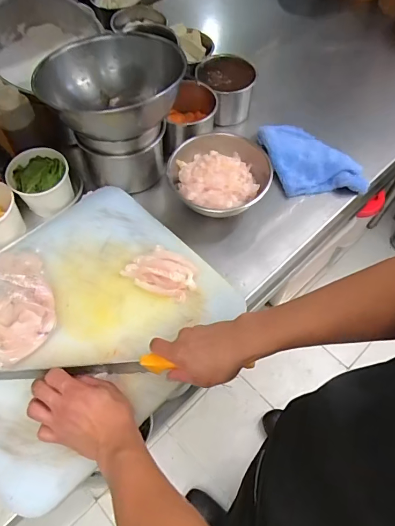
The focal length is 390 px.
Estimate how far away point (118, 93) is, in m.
0.546
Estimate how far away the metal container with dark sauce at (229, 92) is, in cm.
77.3
